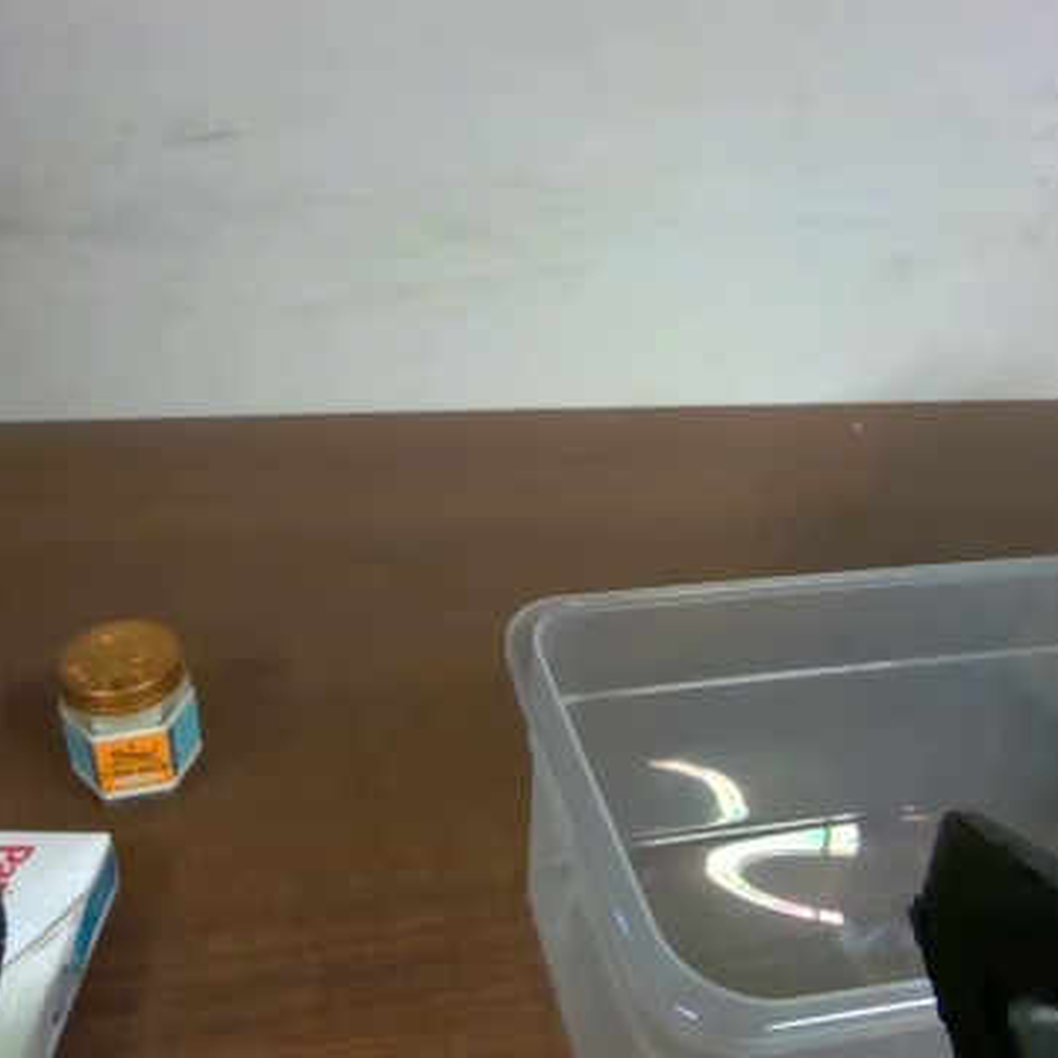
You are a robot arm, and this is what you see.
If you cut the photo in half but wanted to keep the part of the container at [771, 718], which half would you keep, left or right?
Right.
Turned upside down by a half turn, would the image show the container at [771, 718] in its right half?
No.
